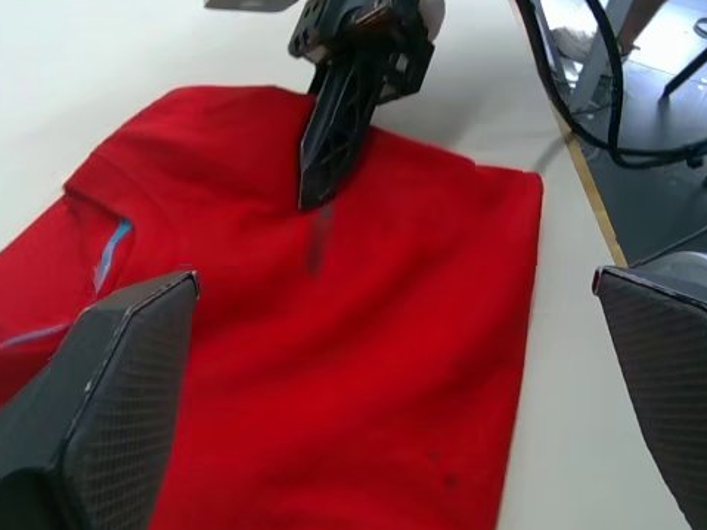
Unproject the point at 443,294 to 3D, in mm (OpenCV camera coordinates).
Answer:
(36, 12, 239)

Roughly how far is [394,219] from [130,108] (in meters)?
0.155

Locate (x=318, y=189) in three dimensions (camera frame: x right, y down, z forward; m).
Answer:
(-0.016, -0.034, 0.264)

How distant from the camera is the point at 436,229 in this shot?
26.2cm

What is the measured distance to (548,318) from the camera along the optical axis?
0.237 meters

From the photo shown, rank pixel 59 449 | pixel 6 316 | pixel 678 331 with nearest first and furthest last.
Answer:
1. pixel 59 449
2. pixel 678 331
3. pixel 6 316

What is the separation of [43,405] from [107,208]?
0.715 feet

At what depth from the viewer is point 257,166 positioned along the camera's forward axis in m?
0.266

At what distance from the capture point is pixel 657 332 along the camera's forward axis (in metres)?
0.085

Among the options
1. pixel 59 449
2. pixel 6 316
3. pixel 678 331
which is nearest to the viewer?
pixel 59 449

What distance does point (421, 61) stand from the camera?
10.22 inches

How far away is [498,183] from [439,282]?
69 mm

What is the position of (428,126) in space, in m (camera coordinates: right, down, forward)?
(0.041, -0.076, 0.315)

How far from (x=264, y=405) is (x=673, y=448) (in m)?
0.148

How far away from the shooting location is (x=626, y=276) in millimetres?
92

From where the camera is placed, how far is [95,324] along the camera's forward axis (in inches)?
2.84

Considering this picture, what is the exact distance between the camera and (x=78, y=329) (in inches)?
2.83

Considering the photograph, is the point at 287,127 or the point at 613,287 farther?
the point at 287,127

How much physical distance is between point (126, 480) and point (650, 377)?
0.240 ft

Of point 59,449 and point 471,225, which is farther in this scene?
point 471,225

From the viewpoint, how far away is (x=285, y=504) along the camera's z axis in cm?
18.8

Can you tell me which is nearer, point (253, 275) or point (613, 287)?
point (613, 287)
